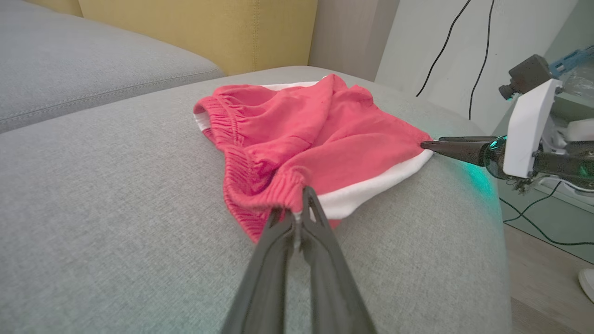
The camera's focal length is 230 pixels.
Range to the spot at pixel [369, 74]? Roughly 84.3 centimeters from the viewpoint.
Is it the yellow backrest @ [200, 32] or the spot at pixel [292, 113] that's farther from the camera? My answer is the yellow backrest @ [200, 32].
